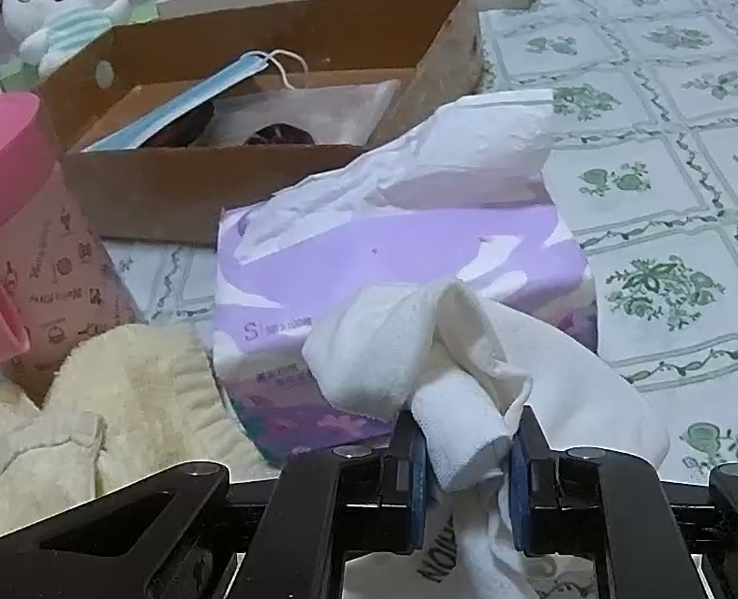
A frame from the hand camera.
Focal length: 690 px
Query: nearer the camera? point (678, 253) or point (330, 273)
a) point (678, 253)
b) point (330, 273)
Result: b
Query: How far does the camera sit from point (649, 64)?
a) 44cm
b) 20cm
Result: a
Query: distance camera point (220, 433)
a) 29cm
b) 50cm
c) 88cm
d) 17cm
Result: a
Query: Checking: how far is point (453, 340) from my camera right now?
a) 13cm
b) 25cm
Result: a
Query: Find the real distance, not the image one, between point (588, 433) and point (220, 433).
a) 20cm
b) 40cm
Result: a
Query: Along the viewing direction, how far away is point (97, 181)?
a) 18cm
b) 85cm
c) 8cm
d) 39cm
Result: d
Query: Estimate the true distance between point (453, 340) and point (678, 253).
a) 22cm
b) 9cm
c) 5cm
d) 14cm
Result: a
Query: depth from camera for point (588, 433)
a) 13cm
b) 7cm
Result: a
